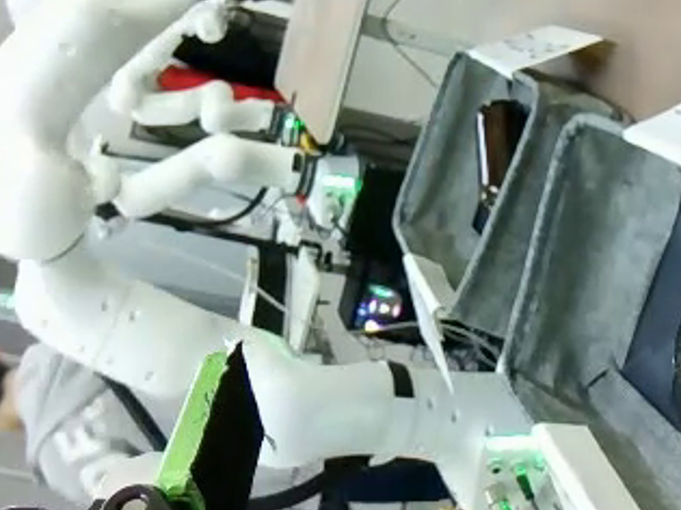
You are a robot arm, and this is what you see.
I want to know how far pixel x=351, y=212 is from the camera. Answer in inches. 78.2 in, roughly.
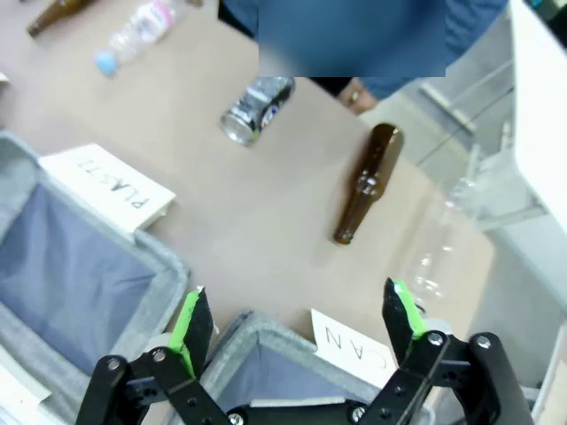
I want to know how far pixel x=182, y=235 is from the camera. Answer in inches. 15.1 in, roughly.
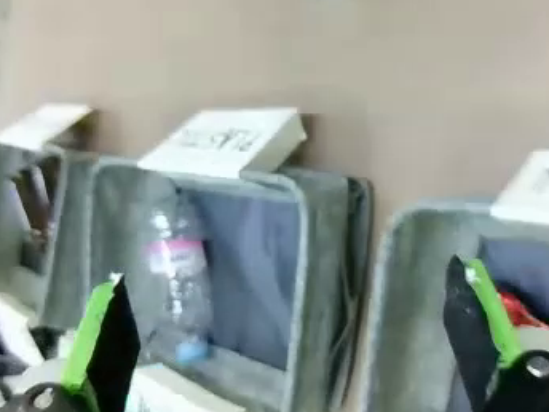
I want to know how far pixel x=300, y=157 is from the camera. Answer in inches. 21.4 in, roughly.
